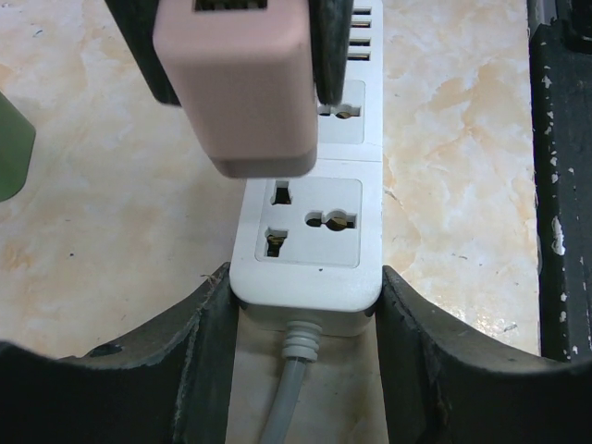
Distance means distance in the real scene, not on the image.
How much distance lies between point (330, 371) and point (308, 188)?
66 millimetres

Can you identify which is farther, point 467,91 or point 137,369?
point 467,91

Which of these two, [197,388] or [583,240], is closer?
[197,388]

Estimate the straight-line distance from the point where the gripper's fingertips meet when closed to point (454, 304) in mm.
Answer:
59

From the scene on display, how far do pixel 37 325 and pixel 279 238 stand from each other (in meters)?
0.098

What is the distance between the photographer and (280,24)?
0.205 ft

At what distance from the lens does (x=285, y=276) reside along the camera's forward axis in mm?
126

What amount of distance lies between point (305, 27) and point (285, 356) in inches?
3.95

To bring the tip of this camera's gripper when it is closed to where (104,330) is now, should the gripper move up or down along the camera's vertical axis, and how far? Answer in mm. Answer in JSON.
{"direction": "down", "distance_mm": 21}

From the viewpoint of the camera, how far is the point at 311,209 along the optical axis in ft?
0.450

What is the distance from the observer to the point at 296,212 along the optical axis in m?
0.137

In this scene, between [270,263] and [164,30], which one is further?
[270,263]

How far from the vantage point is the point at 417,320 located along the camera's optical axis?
0.090m

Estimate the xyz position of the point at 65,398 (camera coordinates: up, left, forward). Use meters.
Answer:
(-0.019, 0.025, 0.043)

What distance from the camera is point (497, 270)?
16.1cm

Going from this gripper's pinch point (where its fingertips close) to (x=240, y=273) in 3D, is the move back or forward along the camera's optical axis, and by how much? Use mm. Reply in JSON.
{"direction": "back", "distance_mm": 22}

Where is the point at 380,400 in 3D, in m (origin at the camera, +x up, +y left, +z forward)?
(-0.063, -0.030, 0.138)

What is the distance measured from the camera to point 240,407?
0.449 ft

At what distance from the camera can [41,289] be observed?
156 millimetres

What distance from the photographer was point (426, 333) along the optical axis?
82 mm

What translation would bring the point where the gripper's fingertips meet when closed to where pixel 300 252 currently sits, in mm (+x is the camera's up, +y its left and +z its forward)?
(9, 3, -20)

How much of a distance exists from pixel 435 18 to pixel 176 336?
0.779ft

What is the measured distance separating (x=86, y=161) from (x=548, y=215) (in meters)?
0.210

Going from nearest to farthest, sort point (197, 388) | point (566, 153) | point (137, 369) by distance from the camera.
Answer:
point (137, 369) < point (197, 388) < point (566, 153)

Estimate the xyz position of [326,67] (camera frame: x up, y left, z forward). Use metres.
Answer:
(0.029, -0.006, 0.075)

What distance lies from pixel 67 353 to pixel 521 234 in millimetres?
186

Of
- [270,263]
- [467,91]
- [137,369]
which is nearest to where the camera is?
[137,369]
